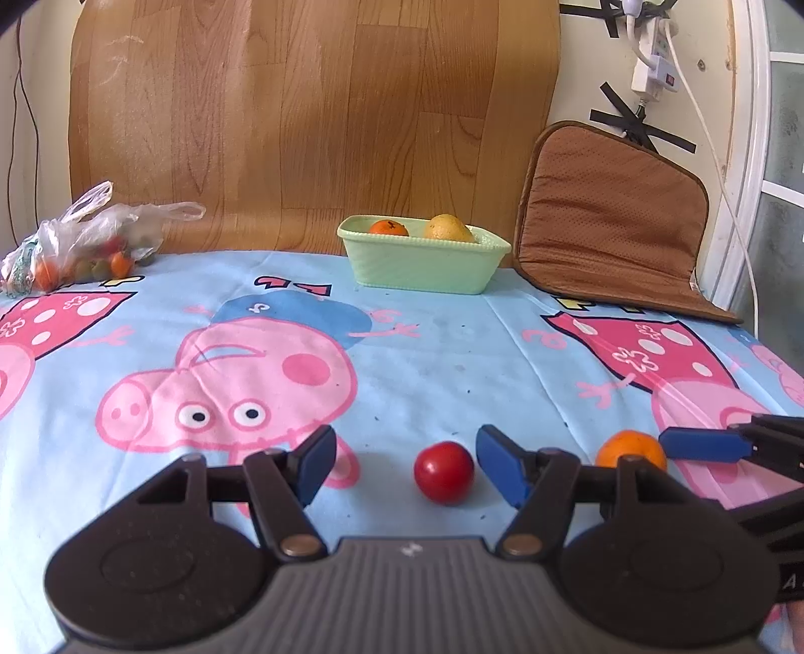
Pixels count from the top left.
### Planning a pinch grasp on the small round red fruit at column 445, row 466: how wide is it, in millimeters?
24

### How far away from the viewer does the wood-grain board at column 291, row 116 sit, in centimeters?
40.1

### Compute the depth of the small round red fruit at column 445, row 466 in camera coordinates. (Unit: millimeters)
142

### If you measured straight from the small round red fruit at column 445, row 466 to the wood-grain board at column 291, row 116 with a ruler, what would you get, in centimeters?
46.1

